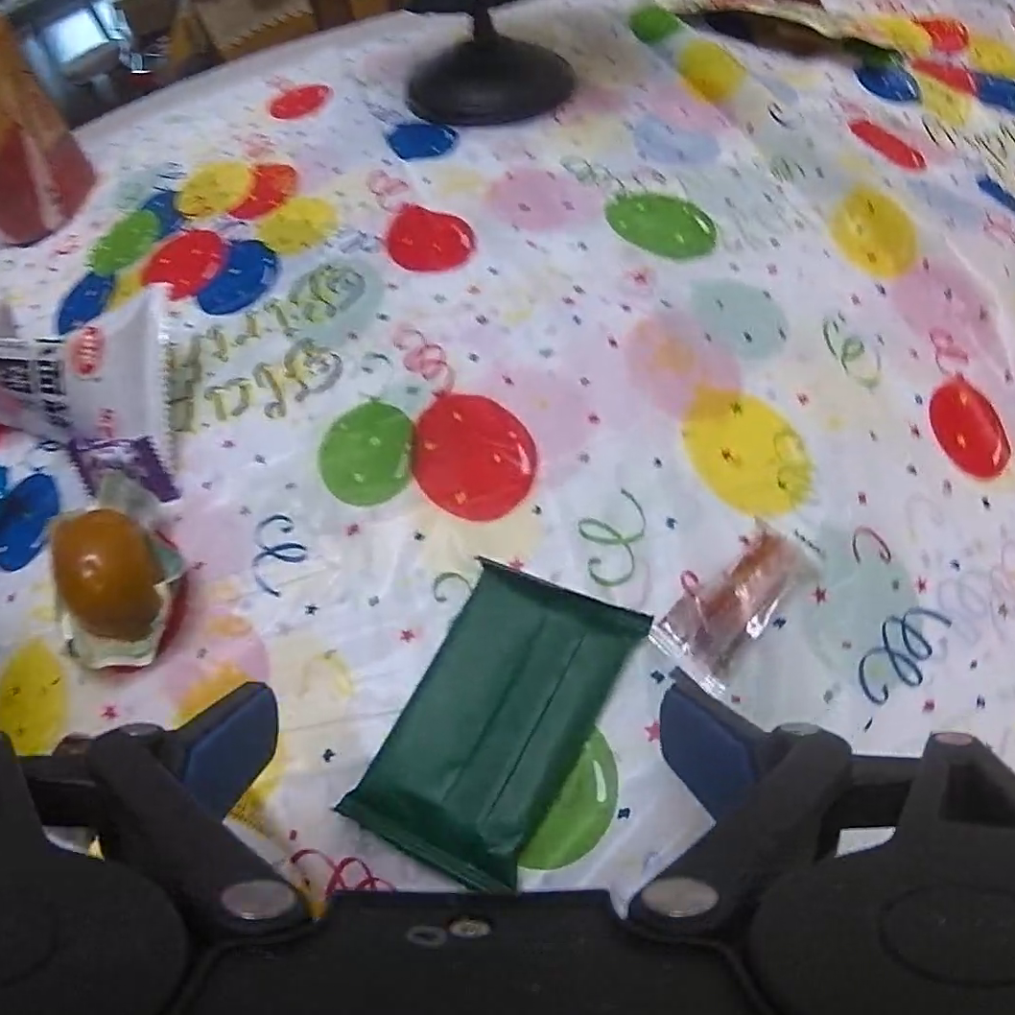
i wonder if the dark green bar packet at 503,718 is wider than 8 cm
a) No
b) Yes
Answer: a) No
